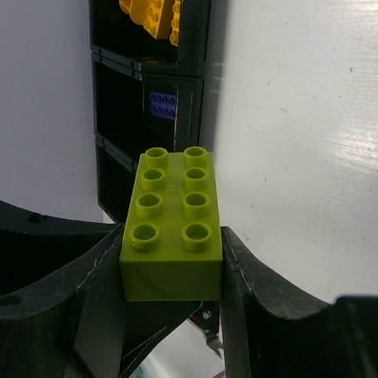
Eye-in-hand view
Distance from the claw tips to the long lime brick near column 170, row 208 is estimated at fifteen millimetres.
